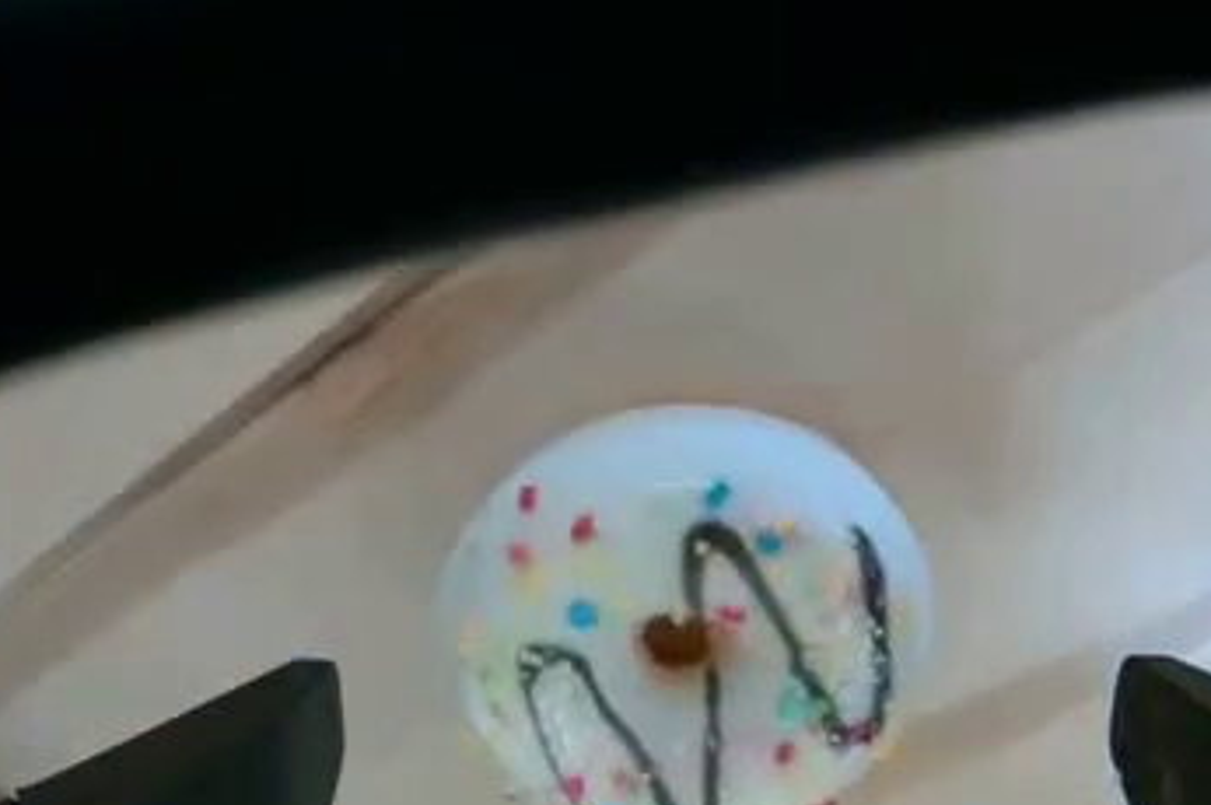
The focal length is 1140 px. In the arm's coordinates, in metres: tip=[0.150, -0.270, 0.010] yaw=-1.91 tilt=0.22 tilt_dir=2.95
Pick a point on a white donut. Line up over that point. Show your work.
White donut: at (691, 519)
Going straight down, the gripper lands at: (731, 662)
Error right in the picture: about -0.004 m
Error up in the picture: about 0.017 m
Picture right, in the arm's axes = (cos(yaw), sin(yaw)) = (cos(-1.91), sin(-1.91)) = (-0.333, -0.943)
Picture up, in the arm's axes = (-sin(yaw), cos(yaw)) = (0.943, -0.333)
Move = error right * picture right + error up * picture up = -0.004 * (-0.333, -0.943) + 0.017 * (0.943, -0.333) = (0.017, -0.002) m
Target = tip + move = (0.150, -0.270) + (0.017, -0.002) = (0.167, -0.272) m
Length of the move = sqrt(0.017^2 + (-0.002)^2) = 0.017 m
Already lined up (within 0.02 m)? 0.017 < 0.02, so yes
